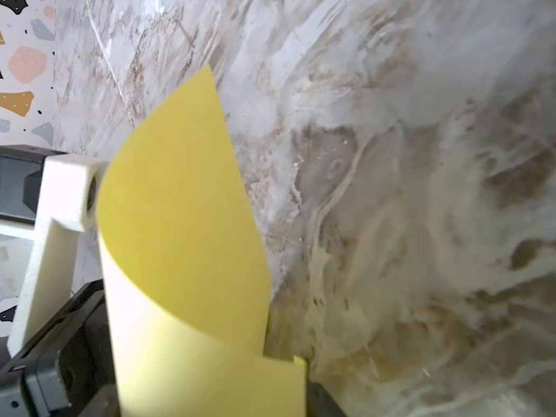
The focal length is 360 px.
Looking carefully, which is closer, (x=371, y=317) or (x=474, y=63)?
(x=474, y=63)

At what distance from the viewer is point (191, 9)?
22.9 cm

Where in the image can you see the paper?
[195,268]

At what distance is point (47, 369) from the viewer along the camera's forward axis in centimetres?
12.4

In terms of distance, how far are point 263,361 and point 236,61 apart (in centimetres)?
16.3

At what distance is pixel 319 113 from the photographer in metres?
0.160

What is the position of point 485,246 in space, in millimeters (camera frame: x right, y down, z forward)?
(60, 10, 120)

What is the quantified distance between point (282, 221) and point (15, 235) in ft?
0.393

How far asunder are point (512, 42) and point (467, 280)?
0.066 meters

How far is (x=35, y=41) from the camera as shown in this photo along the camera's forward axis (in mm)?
535

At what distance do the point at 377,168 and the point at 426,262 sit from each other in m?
0.035

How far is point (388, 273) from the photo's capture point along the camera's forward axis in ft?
0.460

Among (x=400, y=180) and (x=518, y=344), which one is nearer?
(x=518, y=344)

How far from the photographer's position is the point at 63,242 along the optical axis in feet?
0.484

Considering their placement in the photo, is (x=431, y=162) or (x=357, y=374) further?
(x=357, y=374)

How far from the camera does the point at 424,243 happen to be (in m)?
0.131

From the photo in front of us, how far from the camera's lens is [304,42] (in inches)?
6.45

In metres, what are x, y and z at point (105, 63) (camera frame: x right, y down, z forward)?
(-0.181, -0.141, 0.344)
